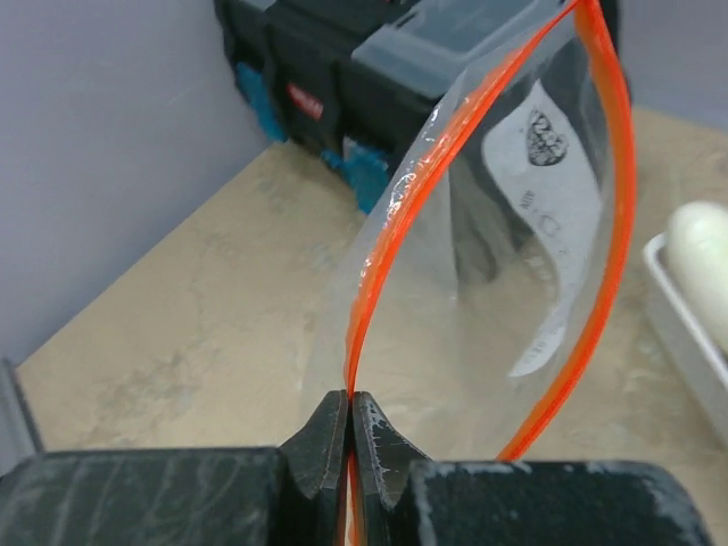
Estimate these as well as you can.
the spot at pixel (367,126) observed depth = 40 cm
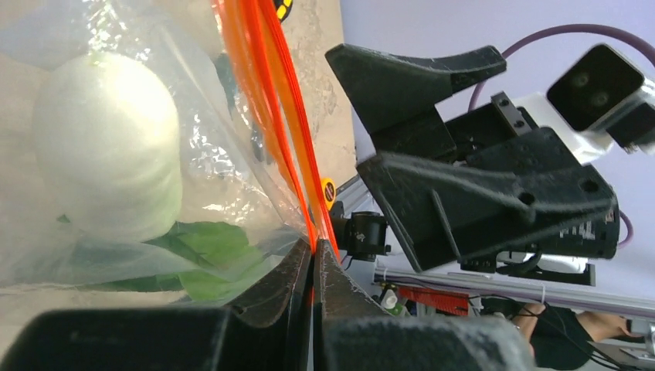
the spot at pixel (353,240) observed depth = 60 cm
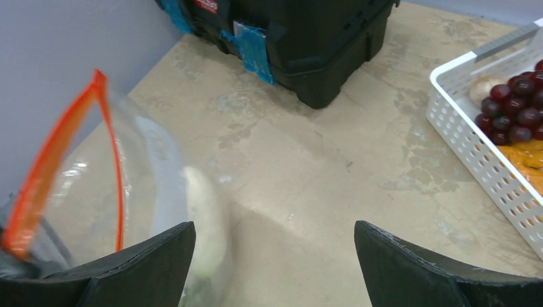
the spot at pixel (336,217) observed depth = 38 cm
